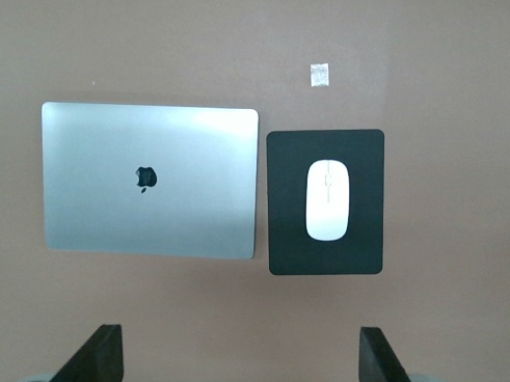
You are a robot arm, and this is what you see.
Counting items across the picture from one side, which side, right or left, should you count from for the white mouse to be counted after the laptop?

left

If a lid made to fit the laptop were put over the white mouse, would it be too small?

no

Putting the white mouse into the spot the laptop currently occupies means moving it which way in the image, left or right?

left

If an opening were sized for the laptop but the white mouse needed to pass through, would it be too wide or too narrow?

too wide

